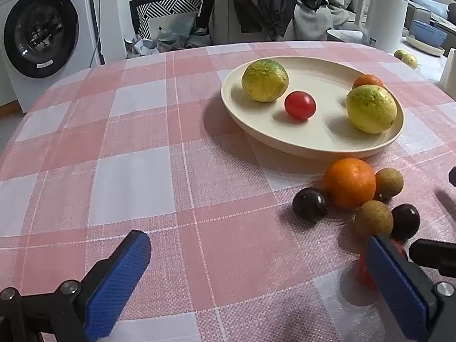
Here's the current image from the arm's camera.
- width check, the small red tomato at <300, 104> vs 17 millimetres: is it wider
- Yes.
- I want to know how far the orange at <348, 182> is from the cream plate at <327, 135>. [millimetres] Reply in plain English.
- The distance of the orange at <348, 182> from the cream plate at <327, 135> is about 83 millimetres.
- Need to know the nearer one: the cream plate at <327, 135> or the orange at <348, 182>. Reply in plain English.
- Comparing the cream plate at <327, 135> with the orange at <348, 182>, the nearer to the camera is the orange.
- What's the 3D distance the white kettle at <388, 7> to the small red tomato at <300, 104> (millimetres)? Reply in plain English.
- Straight-line distance, the white kettle at <388, 7> to the small red tomato at <300, 104>: 731 millimetres.
